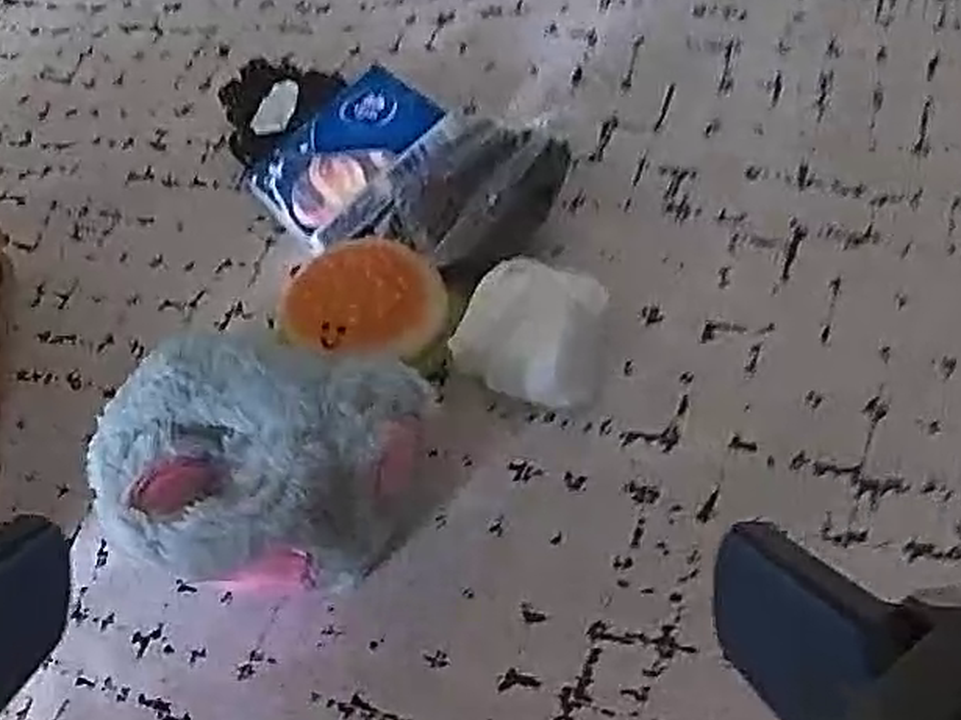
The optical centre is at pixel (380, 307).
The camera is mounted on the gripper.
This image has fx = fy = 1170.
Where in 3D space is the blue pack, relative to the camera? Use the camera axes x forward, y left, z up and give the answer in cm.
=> (43.7, 2.8, 2.5)
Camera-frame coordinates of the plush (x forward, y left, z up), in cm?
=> (31.7, 4.2, -5.8)
